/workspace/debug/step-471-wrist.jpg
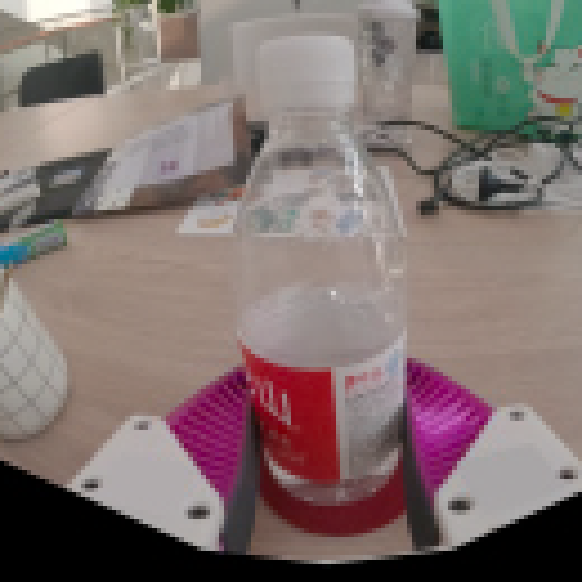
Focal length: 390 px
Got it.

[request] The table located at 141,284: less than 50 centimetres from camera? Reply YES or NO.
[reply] YES
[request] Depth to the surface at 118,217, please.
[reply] Approx. 38.2 centimetres
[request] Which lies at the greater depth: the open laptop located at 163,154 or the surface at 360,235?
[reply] The open laptop located at 163,154
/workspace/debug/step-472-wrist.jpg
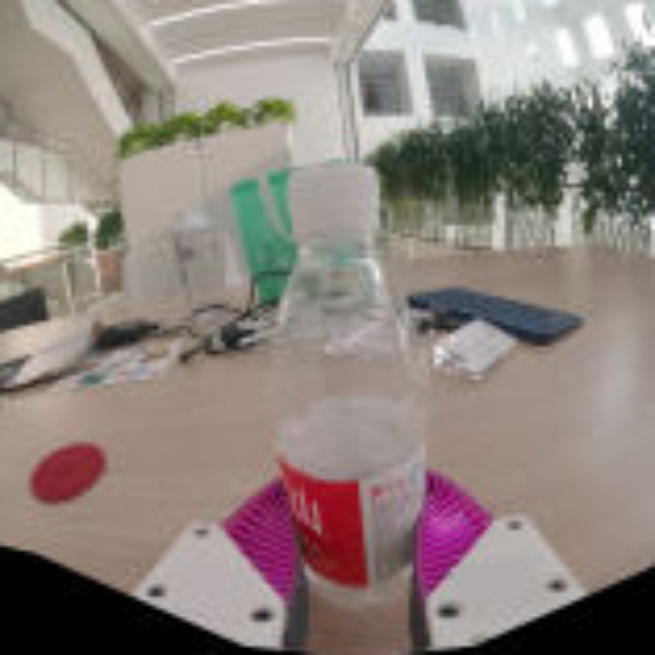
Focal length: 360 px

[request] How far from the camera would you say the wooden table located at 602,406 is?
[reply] Approx. 23.5 centimetres
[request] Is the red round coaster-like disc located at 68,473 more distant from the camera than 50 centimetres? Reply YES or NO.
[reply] NO
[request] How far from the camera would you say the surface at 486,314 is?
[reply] Approx. 46.7 centimetres
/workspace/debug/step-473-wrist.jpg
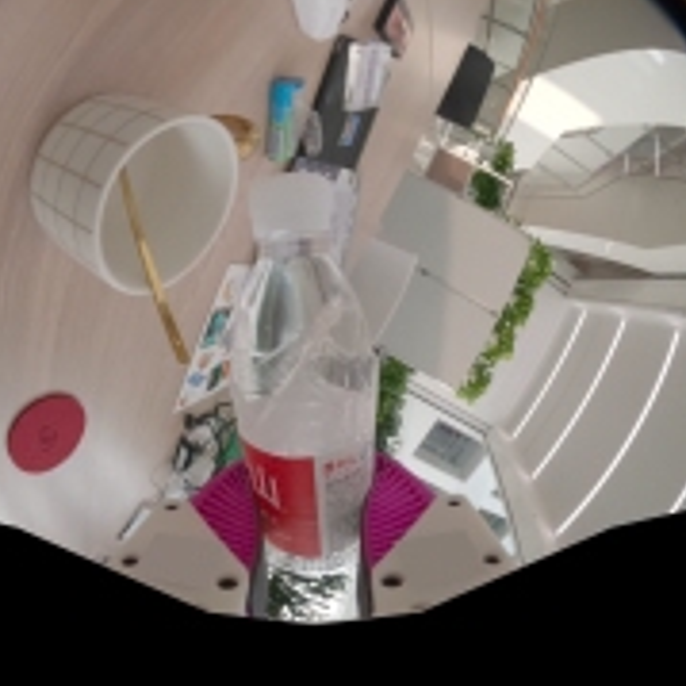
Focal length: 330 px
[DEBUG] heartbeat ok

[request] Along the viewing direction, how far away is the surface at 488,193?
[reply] Approx. 276.6 centimetres
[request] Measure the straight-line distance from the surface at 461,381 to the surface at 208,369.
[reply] Approx. 281.1 centimetres
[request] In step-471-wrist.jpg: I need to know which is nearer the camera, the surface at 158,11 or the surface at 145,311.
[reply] The surface at 145,311
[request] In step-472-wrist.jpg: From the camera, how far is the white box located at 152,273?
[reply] Approx. 106.0 centimetres
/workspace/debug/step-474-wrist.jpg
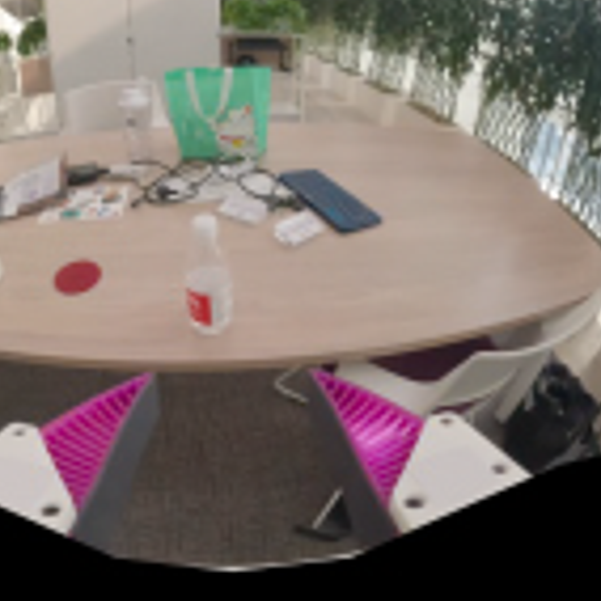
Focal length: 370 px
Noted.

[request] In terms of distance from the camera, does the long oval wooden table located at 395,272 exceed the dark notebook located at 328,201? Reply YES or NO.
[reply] NO
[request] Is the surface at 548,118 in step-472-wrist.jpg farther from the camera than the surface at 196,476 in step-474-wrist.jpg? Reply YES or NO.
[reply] YES
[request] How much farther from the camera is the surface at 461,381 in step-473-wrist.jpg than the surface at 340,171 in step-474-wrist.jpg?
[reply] 195.9 centimetres
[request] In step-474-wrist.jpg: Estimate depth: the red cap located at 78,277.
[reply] Approx. 56.3 centimetres
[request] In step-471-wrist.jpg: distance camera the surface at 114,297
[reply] Approx. 28.8 centimetres
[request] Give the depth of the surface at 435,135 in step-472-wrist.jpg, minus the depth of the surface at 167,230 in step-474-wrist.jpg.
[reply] 295.2 centimetres
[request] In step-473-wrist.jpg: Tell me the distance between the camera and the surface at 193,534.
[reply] Approx. 8.2 centimetres
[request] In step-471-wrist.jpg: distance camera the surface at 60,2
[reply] Approx. 306.8 centimetres
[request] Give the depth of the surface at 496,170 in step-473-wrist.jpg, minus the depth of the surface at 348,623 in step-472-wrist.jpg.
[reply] 253.9 centimetres
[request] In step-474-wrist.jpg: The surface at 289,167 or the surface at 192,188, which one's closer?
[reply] The surface at 192,188
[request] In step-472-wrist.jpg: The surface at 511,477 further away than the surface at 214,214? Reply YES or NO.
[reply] NO
